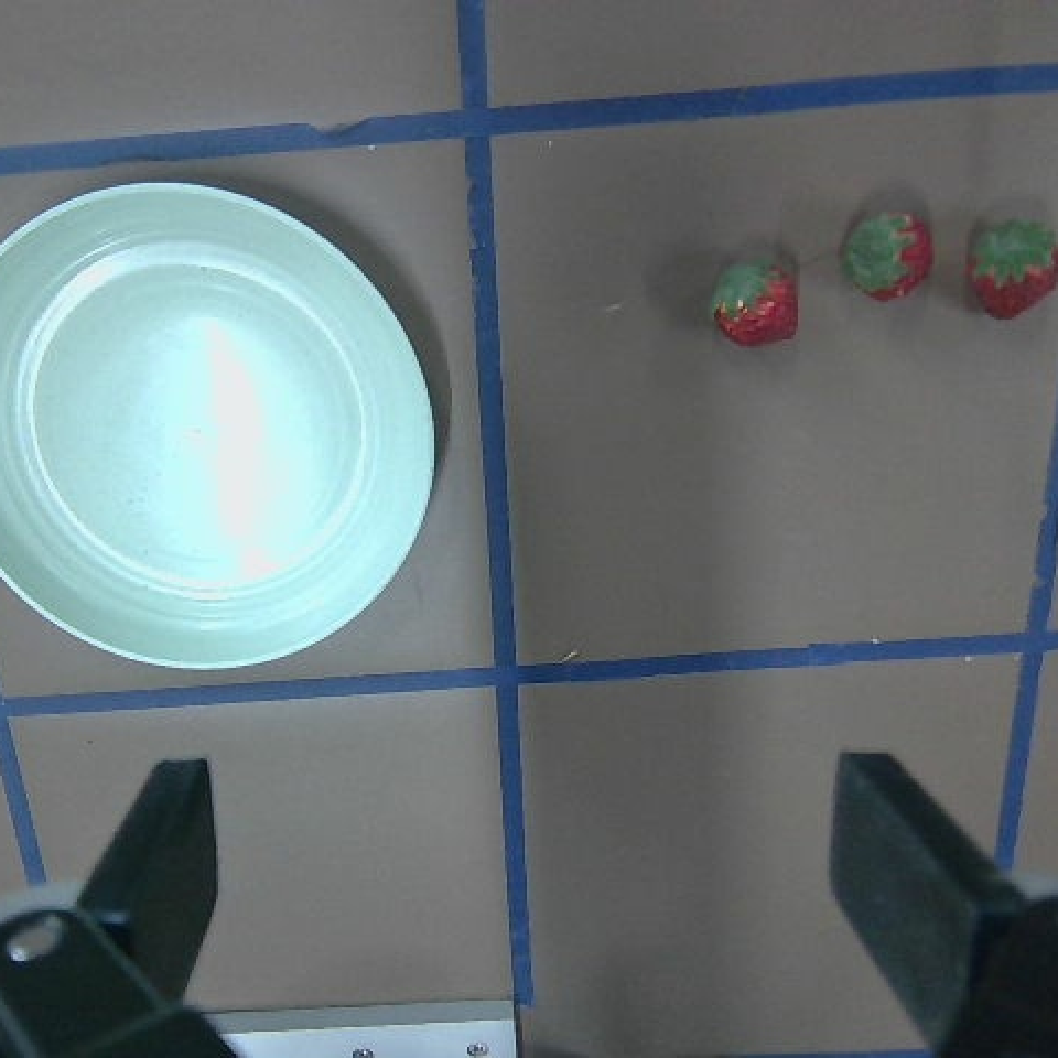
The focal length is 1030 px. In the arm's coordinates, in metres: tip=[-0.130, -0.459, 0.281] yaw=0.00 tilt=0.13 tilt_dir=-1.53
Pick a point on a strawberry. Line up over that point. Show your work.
Strawberry: at (1015, 263)
Spot straight below the gripper: (485, 396)
Offset right in the image ≈ 0.196 m
Offset up in the image ≈ 0.052 m
Image right, in the arm's axes = (cos(yaw), sin(yaw)) = (cos(0.00), sin(0.00)) = (1.000, 0.000)
Image up, in the arm's axes = (-sin(yaw), cos(yaw)) = (0.000, 1.000)
Move = offset right · image right + offset up · image up = 0.196 · (1.000, 0.000) + 0.052 · (0.000, 1.000) = (0.196, 0.052) m
Target = tip + move = (-0.130, -0.459) + (0.196, 0.052) = (0.066, -0.407) m
Length of the move = √(0.196² + 0.052²) = 0.203 m
Lined up to begin with (within 0.02 m)? 0.203 ≥ 0.02, so no
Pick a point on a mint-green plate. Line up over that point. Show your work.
Mint-green plate: at (188, 430)
Spot straight below the gripper: (485, 396)
Offset right in the image ≈ -0.122 m
Offset up in the image ≈ -0.010 m
Image right, in the arm's axes = (cos(yaw), sin(yaw)) = (cos(0.00), sin(0.00)) = (1.000, 0.000)
Image up, in the arm's axes = (-sin(yaw), cos(yaw)) = (0.000, 1.000)
Move = offset right · image right + offset up · image up = -0.122 · (1.000, 0.000) + (-0.010) · (0.000, 1.000) = (-0.122, -0.010) m
Target = tip + move = (-0.130, -0.459) + (-0.122, -0.010) = (-0.252, -0.469) m
Length of the move = √((-0.122)² + (-0.010)²) = 0.122 m
Lined up to begin with (within 0.02 m)? 0.122 ≥ 0.02, so no
